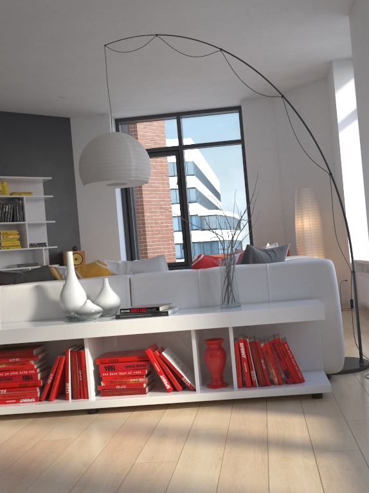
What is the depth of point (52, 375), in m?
3.171
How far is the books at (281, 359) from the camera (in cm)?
315.3
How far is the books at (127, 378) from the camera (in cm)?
323.2
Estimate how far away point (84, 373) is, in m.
3.200
